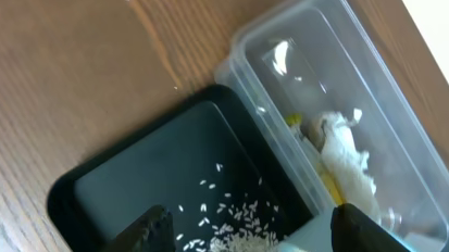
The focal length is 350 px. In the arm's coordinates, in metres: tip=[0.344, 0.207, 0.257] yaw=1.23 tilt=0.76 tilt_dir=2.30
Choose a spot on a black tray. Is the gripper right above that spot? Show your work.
Black tray: pixel (149, 173)
Where the gripper would land: (132, 181)
Gap right in the image ≈ 0.016 m
Gap up in the image ≈ 0.009 m
Image right, in the arm's axes = (cos(yaw), sin(yaw)) = (cos(1.23), sin(1.23)) = (0.334, 0.942)
Image up, in the arm's axes = (-sin(yaw), cos(yaw)) = (-0.942, 0.334)
Move = gap right * image right + gap up * image up = 0.016 * (0.334, 0.942) + 0.009 * (-0.942, 0.334) = (-0.003, 0.018) m
Goal = tip + move = (0.344, 0.207) + (-0.003, 0.018) = (0.341, 0.225) m
Length of the move = sqrt((-0.003)^2 + 0.018^2) = 0.018 m
Lined up (within 0.02 m)? 0.018 < 0.02, so yes
